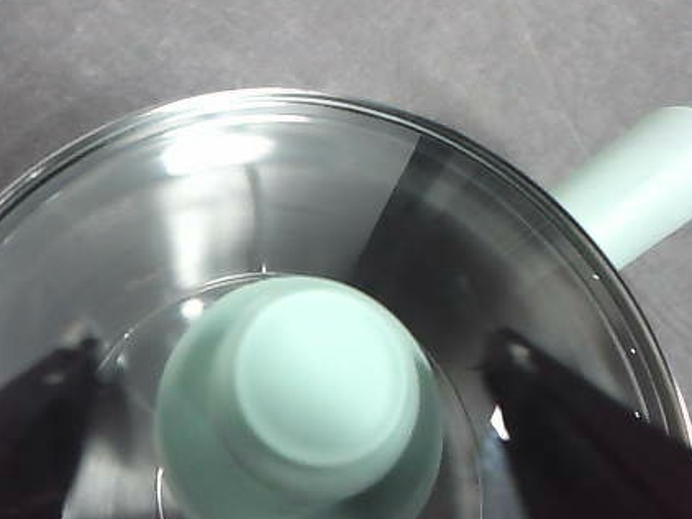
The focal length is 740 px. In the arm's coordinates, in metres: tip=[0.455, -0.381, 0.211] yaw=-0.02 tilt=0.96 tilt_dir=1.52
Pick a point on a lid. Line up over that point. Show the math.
Lid: pixel (192, 199)
Spot straight below the gripper: (300, 355)
Error right in the image ~ -0.024 m
Error up in the image ~ 0.052 m
Image right, in the arm's axes = (cos(yaw), sin(yaw)) = (cos(-0.02), sin(-0.02)) = (1.000, -0.020)
Image up, in the arm's axes = (-sin(yaw), cos(yaw)) = (0.020, 1.000)
Move = error right * image right + error up * image up = -0.024 * (1.000, -0.020) + 0.052 * (0.020, 1.000) = (-0.023, 0.052) m
New position = tip + move = (0.455, -0.381) + (-0.023, 0.052) = (0.432, -0.329) m
Distance to move = sqrt((-0.023)**2 + 0.052**2) = 0.057 m
Lined up before moving (within 0.02 m)? 0.057 >= 0.02, so no
